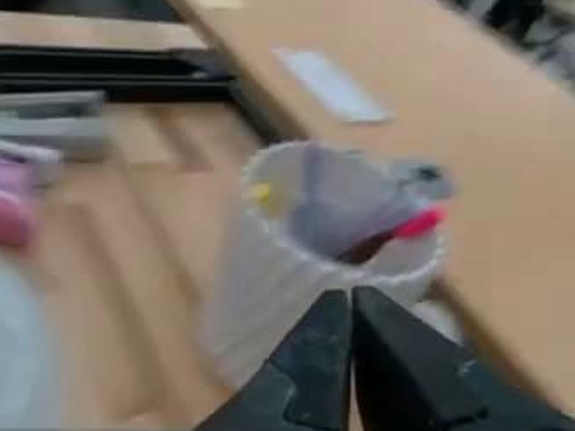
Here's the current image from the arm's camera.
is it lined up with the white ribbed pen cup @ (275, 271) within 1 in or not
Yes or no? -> No.
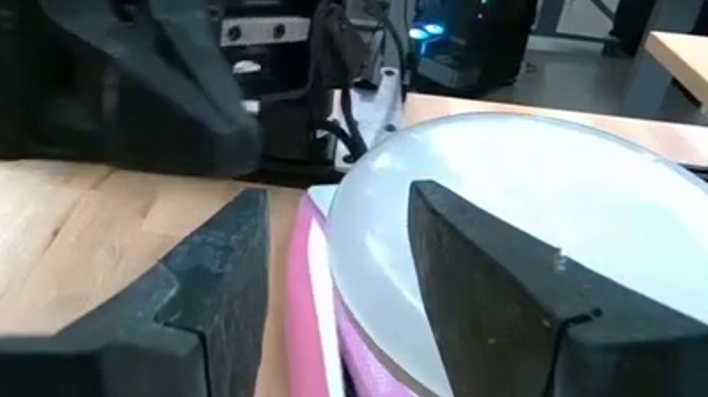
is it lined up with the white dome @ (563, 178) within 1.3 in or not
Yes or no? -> No.
